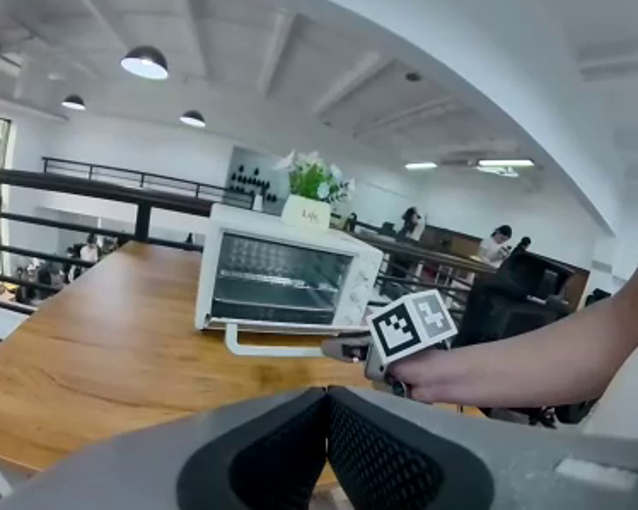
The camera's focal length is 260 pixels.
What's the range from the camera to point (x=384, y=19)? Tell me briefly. Close to 1.11m.
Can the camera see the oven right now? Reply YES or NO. YES
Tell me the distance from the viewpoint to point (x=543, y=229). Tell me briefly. Depth: 4.21m.
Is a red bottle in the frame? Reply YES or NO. NO
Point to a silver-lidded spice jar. There isn't a silver-lidded spice jar in this view.
